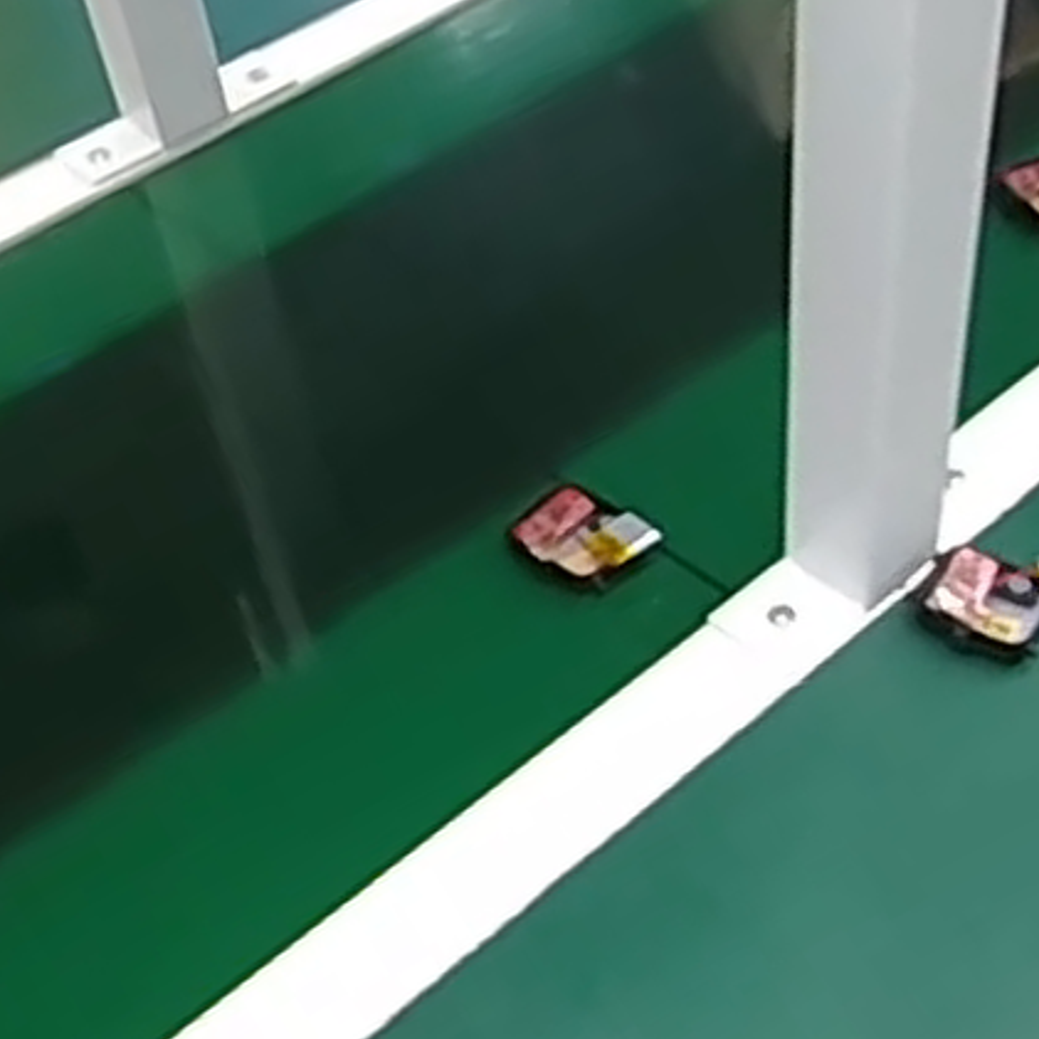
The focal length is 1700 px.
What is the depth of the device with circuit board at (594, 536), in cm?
62.3
